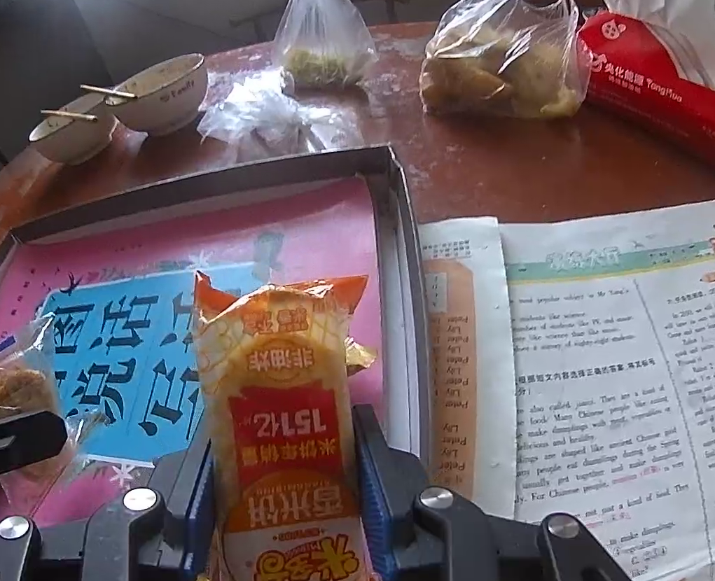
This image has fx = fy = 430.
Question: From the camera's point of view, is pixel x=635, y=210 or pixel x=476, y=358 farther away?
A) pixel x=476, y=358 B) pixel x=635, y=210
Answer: B)

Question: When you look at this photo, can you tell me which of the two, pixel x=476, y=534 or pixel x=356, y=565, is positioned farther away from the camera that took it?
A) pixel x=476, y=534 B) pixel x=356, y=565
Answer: B)

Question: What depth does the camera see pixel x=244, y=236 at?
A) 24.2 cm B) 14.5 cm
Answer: A)

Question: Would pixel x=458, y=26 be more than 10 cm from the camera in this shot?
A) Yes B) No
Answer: A)

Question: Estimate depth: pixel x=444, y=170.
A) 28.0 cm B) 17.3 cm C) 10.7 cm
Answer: A)

